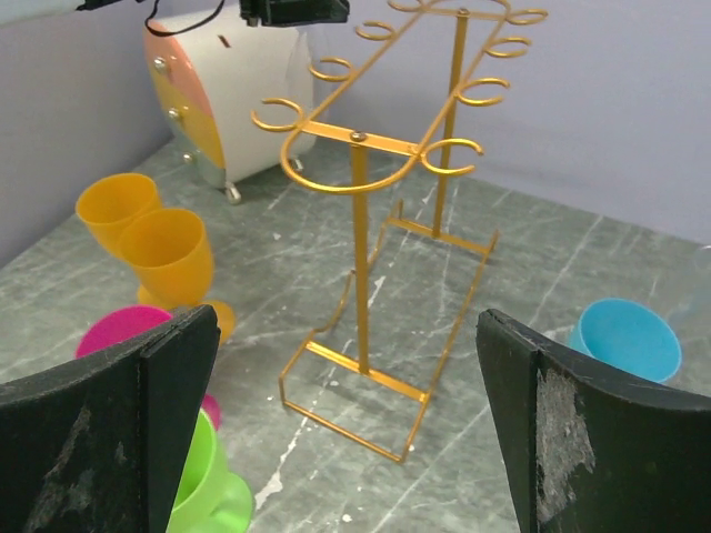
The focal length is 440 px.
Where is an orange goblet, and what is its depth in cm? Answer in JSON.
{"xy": [167, 249], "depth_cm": 49.0}
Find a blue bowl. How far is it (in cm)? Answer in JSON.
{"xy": [618, 332], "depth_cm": 41.3}
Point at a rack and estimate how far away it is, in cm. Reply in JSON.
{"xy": [373, 141], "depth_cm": 26.1}
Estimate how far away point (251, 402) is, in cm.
49.7
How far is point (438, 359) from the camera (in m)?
0.539
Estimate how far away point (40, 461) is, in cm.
6.9
